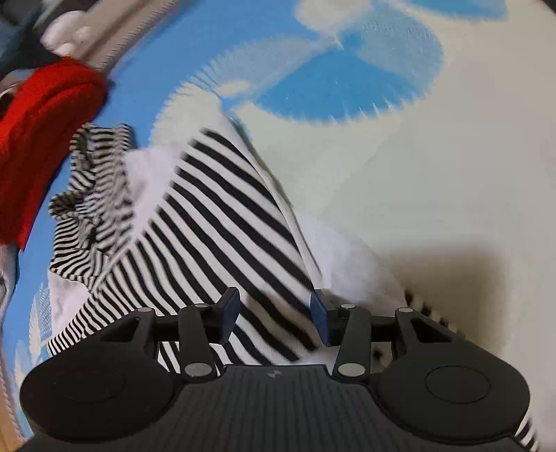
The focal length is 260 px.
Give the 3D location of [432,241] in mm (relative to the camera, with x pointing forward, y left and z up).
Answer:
(161, -111, -5)

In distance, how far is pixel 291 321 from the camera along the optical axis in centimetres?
18.0

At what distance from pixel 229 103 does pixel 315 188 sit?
0.561ft

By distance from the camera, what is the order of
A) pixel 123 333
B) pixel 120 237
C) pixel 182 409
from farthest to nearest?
pixel 120 237
pixel 123 333
pixel 182 409

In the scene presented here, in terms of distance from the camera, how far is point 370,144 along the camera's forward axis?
20.2 centimetres

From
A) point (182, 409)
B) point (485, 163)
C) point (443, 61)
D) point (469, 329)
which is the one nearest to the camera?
point (182, 409)

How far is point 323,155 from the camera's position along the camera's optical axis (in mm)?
217

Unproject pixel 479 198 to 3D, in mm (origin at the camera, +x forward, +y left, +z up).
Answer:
(152, -154, 27)

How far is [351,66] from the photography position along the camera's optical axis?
236 mm

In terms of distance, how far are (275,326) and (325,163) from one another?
13.8 cm

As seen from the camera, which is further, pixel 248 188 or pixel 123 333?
pixel 248 188

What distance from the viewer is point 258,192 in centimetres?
21.1

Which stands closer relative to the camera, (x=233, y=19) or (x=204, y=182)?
(x=204, y=182)

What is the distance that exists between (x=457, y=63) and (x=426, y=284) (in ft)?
0.796

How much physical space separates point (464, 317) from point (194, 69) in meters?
0.480

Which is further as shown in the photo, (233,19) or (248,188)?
(233,19)

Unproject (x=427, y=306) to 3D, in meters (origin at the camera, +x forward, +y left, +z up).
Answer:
(0.151, -0.103, -0.049)

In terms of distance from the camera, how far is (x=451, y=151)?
17.1 centimetres

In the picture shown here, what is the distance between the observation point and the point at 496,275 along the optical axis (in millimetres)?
133

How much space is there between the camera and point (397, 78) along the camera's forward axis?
21.0cm

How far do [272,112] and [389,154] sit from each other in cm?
13.2

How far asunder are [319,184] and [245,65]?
230 millimetres

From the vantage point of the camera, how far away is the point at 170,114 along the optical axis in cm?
33.6
